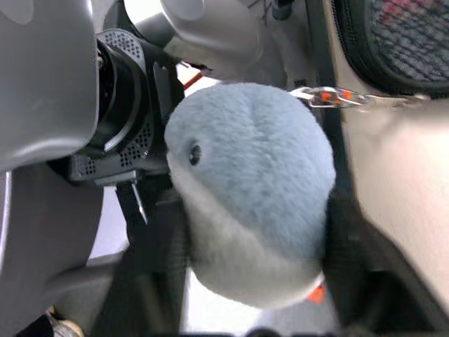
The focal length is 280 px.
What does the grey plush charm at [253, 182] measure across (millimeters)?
47 mm

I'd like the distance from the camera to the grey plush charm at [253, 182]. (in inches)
2.8 in

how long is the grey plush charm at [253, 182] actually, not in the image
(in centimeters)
7.1 cm

